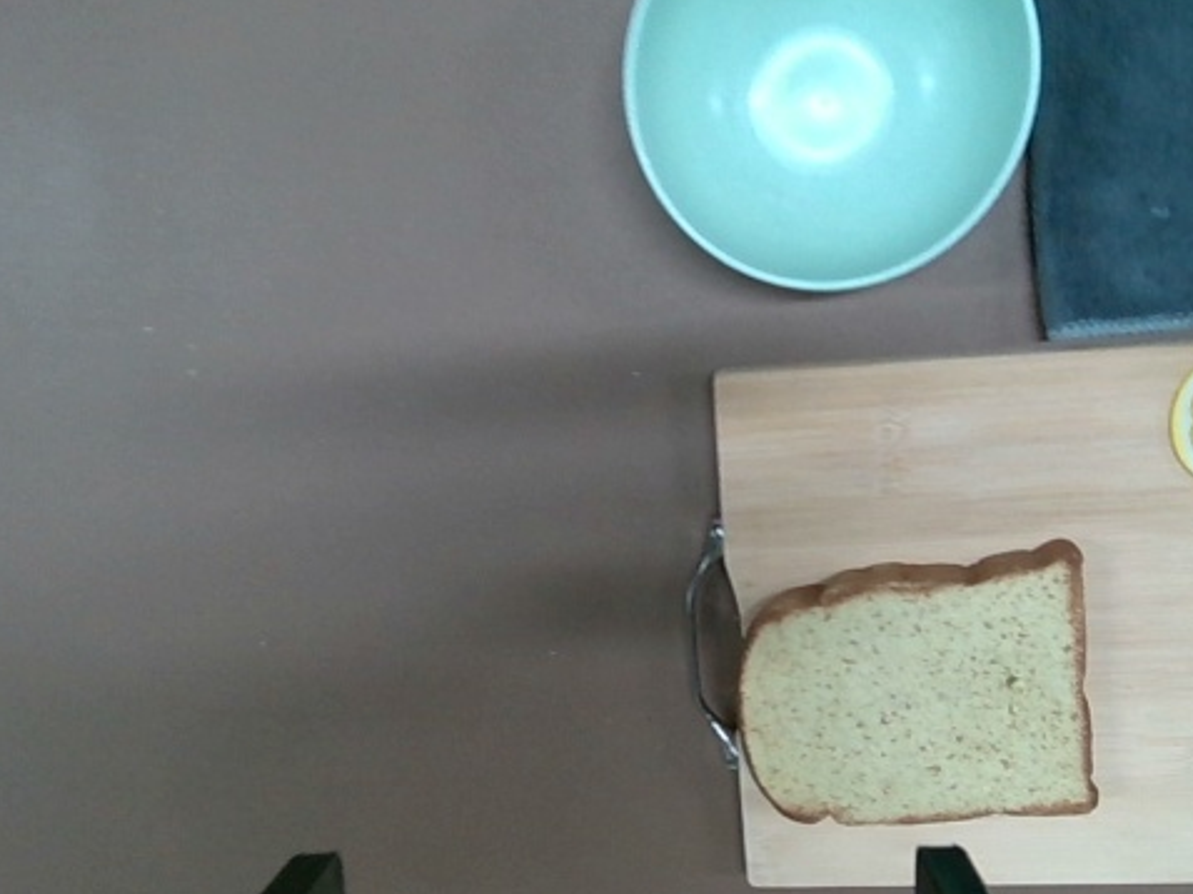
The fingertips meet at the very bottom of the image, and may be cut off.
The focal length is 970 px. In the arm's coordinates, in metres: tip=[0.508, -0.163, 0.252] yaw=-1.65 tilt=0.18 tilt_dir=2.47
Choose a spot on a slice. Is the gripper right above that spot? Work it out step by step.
Slice: at (909, 692)
Going straight down, the gripper lands at: (725, 500)
Gap right in the image ≈ 0.076 m
Gap up in the image ≈ -0.076 m
Image right, in the arm's axes = (cos(yaw), sin(yaw)) = (cos(-1.65), sin(-1.65)) = (-0.079, -0.997)
Image up, in the arm's axes = (-sin(yaw), cos(yaw)) = (0.997, -0.079)
Move = gap right × image right + gap up × image up = 0.076 × (-0.079, -0.997) + (-0.076) × (0.997, -0.079) = (-0.082, -0.070) m
Target = tip + move = (0.508, -0.163) + (-0.082, -0.070) = (0.426, -0.233) m
Length of the move = √((-0.082)² + (-0.070)²) = 0.108 m
Lined up (within 0.02 m)? 0.108 ≥ 0.02, so no
